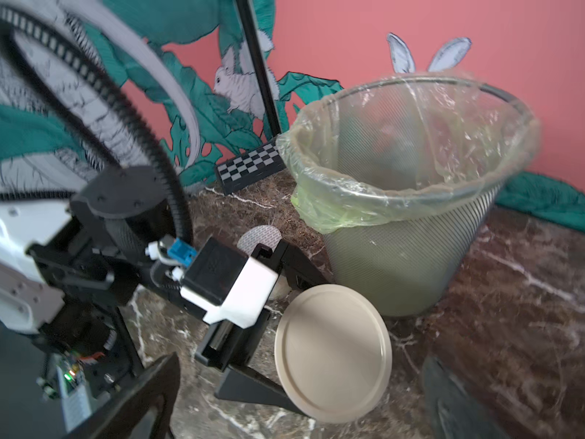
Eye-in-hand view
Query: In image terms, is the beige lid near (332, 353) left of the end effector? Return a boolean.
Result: False
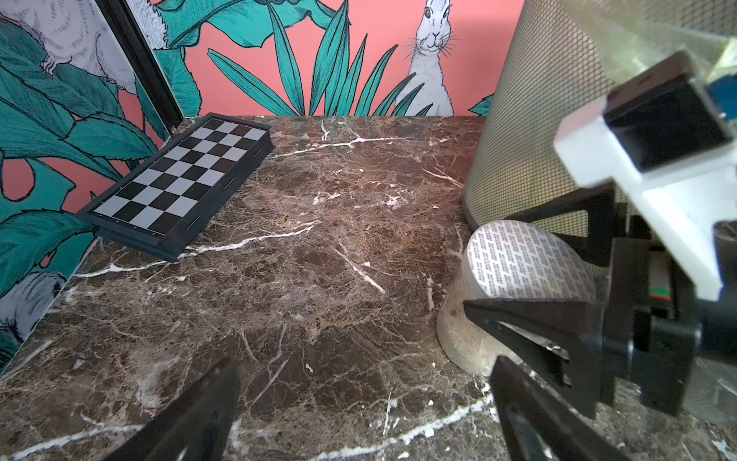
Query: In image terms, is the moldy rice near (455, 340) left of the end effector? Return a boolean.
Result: False
